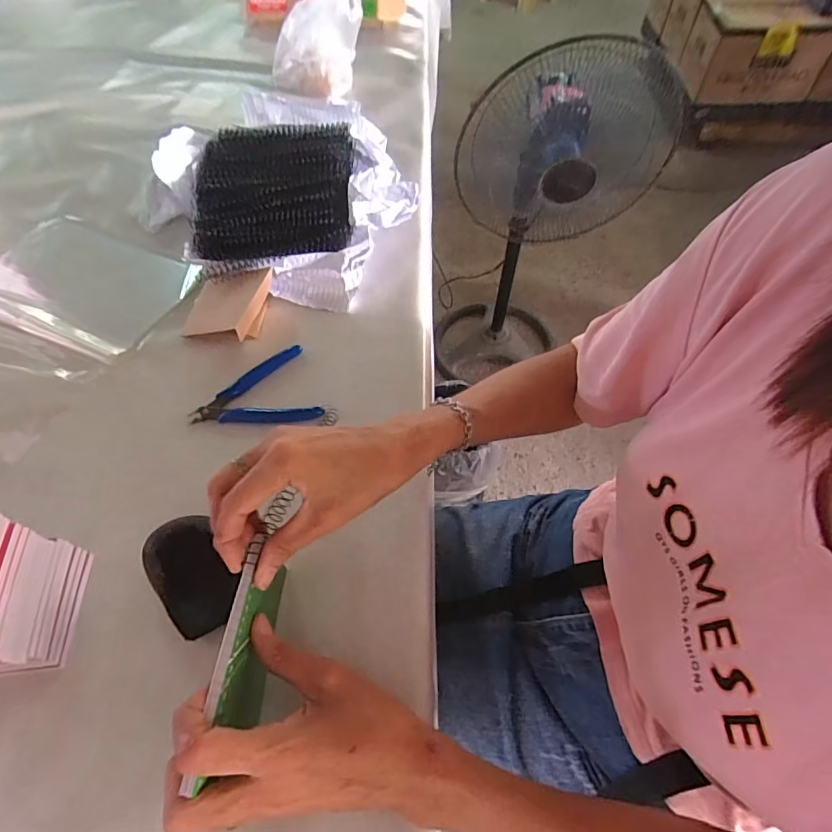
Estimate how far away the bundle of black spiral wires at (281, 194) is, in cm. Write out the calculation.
Edge pixels: (194, 195), (349, 195)
Actual size ≈ 18.3 cm
Apparent size = 349 − 194 = 155 px
Focal length ≈ 480 px
Distance = focal length × actual size ÷ apparent size = 480 × 18.3 ÷ 155 = 56.7 cm
